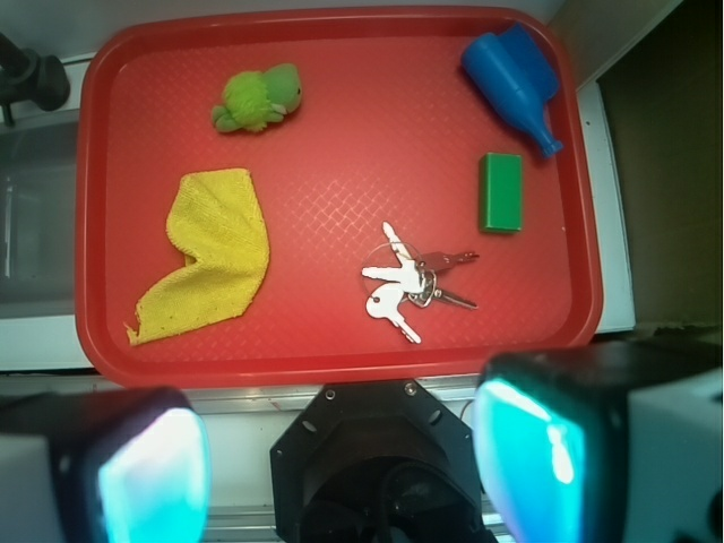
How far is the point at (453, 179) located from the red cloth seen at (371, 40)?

Not found

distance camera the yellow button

Not found

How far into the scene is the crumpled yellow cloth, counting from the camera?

11 inches

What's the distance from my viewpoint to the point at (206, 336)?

11 inches

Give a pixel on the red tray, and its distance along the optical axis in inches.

(341, 338), 11 inches

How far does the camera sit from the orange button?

Not in this picture

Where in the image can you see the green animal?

(258, 97)

